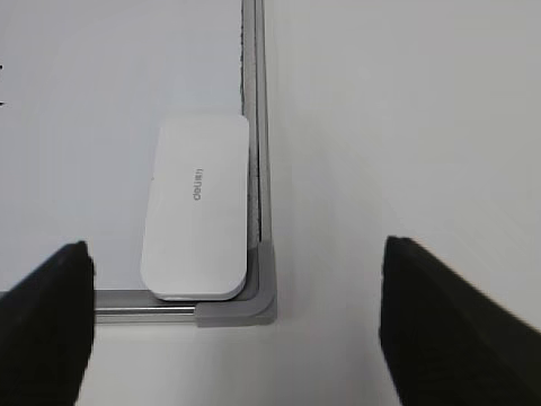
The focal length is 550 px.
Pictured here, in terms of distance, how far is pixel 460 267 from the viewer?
36.3cm

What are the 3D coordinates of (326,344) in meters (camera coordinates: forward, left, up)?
(0.338, -0.033, -0.083)

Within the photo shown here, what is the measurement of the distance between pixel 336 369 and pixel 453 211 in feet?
0.44

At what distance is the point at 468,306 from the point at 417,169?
322mm

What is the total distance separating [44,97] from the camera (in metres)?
0.43

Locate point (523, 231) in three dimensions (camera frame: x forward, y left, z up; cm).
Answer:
(37.6, -16.5, -1.8)

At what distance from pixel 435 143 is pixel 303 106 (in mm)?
102

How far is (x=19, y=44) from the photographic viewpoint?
18.32 inches

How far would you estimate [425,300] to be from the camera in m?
0.10

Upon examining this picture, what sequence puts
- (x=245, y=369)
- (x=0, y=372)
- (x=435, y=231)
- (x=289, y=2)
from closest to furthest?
(x=0, y=372)
(x=245, y=369)
(x=435, y=231)
(x=289, y=2)

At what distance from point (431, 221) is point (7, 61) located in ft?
1.20

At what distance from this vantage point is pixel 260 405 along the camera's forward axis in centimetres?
32.1

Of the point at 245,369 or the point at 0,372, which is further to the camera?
the point at 245,369

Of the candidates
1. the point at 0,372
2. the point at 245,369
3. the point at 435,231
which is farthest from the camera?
the point at 435,231

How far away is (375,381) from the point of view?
0.33m

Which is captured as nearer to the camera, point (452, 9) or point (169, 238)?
point (169, 238)

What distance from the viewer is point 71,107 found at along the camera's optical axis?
1.406ft

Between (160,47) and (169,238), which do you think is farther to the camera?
(160,47)

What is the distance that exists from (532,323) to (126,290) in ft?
0.80

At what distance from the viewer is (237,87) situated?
43.0 cm

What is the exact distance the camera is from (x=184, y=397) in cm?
32.3

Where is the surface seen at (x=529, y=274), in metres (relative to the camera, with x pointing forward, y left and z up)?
(0.361, -0.161, -0.044)

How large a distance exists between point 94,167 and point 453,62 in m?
0.30
